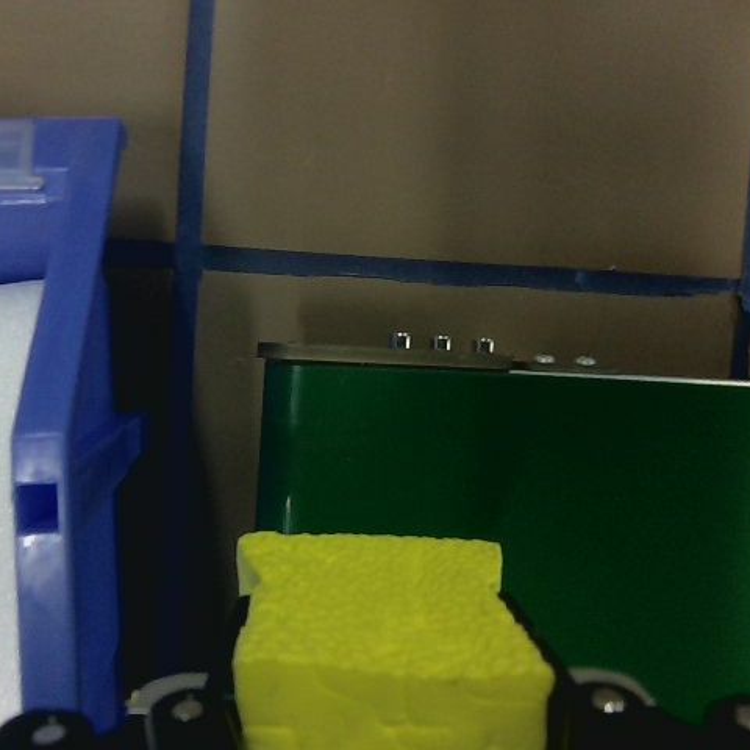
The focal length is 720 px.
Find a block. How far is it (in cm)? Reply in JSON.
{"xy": [383, 632], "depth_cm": 12.6}
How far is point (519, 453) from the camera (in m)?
0.24
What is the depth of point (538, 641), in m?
0.13
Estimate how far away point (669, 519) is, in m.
0.24
